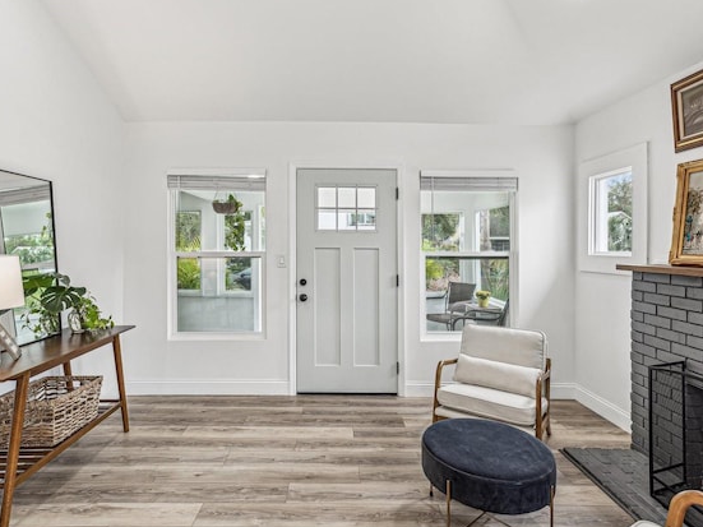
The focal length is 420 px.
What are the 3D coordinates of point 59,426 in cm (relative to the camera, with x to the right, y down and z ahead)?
(-158, 88, 225)

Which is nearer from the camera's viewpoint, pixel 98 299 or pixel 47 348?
pixel 47 348

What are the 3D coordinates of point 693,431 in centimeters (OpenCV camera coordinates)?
(174, 86, 226)

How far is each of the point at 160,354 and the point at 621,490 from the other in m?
3.40

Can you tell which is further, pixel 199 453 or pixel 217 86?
pixel 217 86

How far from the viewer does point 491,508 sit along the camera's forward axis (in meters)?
1.74

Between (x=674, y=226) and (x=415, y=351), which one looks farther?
(x=415, y=351)

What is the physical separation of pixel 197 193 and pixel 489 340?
269 cm

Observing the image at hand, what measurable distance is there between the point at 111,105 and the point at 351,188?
211 cm

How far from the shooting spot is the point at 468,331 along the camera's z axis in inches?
121

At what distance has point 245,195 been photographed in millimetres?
3713

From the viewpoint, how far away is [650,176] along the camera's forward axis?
2.89 m

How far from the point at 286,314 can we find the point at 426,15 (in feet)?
8.27

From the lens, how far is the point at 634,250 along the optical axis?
3.03m

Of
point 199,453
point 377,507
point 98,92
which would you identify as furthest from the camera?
point 98,92

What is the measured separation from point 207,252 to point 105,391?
55.4 inches

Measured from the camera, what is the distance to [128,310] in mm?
3644

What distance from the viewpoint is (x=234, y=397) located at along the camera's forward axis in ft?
12.0

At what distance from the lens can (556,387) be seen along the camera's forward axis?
3763 millimetres

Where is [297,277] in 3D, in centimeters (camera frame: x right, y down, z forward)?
(-47, 12, 370)

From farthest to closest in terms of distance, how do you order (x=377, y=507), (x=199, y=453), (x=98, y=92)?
(x=98, y=92)
(x=199, y=453)
(x=377, y=507)

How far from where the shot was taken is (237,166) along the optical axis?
3642 millimetres

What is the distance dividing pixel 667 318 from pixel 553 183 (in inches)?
63.4
